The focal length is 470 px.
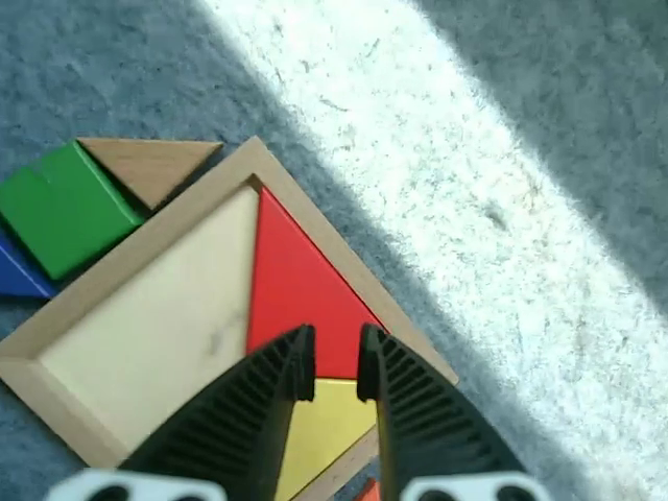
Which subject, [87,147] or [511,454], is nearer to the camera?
[511,454]

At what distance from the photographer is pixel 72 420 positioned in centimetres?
15.8

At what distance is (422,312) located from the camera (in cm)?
18.2

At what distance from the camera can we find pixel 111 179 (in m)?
0.158

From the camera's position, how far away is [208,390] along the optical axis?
9.6 cm

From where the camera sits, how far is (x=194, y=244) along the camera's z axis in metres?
0.164

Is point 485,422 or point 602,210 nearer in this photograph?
point 485,422

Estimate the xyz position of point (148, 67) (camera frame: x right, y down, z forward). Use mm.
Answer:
(-68, -63, 162)

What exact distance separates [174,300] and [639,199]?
0.185m

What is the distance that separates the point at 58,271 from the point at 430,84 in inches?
5.69

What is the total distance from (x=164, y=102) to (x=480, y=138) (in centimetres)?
11.6

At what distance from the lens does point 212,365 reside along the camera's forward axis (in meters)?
0.169

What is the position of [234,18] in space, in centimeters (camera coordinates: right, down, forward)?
(-3.9, -8.1, 16.5)

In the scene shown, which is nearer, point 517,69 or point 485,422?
point 485,422

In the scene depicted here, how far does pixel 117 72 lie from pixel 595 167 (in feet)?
0.594

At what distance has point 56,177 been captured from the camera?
0.496 ft

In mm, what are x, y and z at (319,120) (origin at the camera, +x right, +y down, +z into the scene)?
(-10, -47, 171)

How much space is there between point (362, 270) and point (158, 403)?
0.086m

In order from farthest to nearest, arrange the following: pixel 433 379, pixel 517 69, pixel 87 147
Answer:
pixel 517 69 → pixel 87 147 → pixel 433 379

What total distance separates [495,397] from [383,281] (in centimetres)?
6.6

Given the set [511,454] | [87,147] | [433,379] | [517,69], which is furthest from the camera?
[517,69]

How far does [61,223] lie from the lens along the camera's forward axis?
152 mm

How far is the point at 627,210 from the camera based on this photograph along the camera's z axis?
0.192 metres
